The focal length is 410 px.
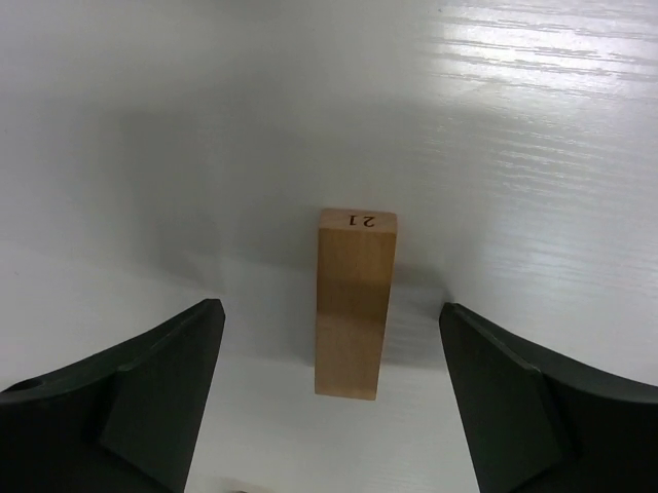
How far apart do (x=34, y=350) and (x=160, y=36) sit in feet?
0.51

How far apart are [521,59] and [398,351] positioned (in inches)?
4.32

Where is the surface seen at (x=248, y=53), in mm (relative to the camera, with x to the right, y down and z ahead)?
(-25, -56, 113)

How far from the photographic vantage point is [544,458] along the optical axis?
7.5 cm

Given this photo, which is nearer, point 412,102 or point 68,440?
point 68,440

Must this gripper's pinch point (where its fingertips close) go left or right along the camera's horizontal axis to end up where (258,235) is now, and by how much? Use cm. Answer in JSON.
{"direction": "left", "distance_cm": 2.5}

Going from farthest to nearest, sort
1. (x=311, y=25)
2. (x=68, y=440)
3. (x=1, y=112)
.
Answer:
(x=1, y=112), (x=311, y=25), (x=68, y=440)

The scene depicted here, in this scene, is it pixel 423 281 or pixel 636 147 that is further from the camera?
pixel 423 281

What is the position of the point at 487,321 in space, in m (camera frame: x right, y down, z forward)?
(0.044, 0.020, 0.116)

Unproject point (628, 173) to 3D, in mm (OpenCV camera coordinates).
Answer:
(86, -23, 118)

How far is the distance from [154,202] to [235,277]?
0.128 feet

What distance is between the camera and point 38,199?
14.4cm

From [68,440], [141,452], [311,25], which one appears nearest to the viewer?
[68,440]

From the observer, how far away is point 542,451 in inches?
2.97

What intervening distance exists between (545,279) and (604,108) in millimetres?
57

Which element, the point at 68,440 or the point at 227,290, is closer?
the point at 68,440

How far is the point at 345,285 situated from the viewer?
13.2 centimetres

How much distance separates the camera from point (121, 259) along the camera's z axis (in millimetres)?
154

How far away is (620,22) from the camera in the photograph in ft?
0.33

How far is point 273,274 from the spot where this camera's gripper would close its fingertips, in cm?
2.4

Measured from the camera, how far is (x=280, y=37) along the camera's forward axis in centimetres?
11.1

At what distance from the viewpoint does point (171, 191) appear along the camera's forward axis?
137 mm

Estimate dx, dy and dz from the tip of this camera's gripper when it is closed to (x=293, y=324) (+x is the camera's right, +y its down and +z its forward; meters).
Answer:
(-0.014, 0.007, 0.012)

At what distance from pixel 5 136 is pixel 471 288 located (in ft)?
0.55

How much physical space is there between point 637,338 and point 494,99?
10.6 cm

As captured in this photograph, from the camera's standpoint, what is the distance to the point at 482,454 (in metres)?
0.11

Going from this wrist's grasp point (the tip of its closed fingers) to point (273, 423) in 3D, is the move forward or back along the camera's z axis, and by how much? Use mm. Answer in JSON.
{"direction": "forward", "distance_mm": 44}
